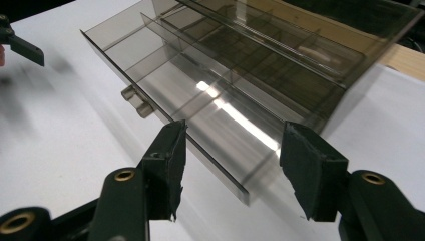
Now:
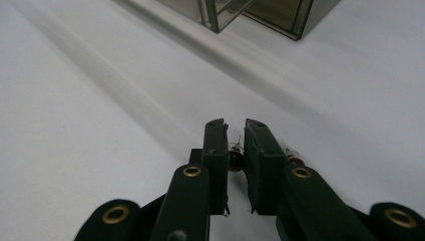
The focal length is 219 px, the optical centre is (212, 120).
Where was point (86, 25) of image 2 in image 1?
[142, 125]
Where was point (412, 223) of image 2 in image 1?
on the gripper
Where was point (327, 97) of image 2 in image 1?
hidden
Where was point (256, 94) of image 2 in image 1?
[268, 208]
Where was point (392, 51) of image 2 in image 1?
hidden
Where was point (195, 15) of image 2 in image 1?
[236, 194]
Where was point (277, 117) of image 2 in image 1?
[282, 231]
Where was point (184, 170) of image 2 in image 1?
on the gripper
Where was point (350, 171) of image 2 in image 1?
out of view
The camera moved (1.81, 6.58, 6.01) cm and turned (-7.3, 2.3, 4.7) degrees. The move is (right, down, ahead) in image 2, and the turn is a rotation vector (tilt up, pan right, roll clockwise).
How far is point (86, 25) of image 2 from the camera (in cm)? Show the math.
Same point in image 1: (142, 125)
Lens distortion: small
Corrected for the turn = (142, 125) rotated by (7.3, -2.3, -4.7) degrees = (131, 103)
Shift in y = 103 - 25 = 78 px
Pixels from centre = 103 - 120 = -17 px
Depth = (focal length × move down - pixels from centre × move ahead) / shift = (219 × 6.58 - (-17) × 6.01) / 78 = (1441.02 - (-102.17)) / 78 = 1543.19 / 78 = 19.8 cm
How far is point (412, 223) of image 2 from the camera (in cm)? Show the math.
Same point in image 1: it moves with the camera, so can't triangulate
Estimated depth ≈ 5.1 cm
